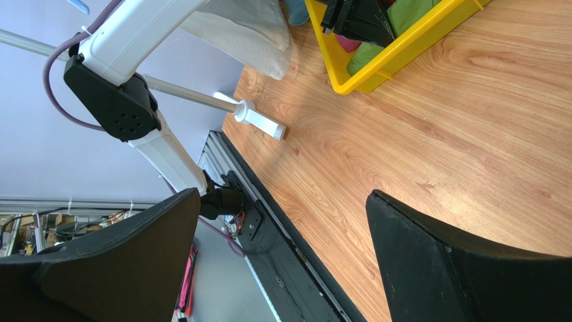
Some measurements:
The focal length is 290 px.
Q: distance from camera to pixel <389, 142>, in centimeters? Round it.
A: Depth: 41 cm.
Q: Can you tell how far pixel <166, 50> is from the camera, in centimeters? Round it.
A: I'd estimate 73 cm.
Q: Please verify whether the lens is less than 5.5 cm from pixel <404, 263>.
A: Nope
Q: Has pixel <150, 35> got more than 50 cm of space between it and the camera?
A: Nope
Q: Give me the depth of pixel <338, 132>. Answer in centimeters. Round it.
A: Around 49 cm.
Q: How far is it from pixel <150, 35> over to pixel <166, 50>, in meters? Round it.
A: It comes to 0.43 m.
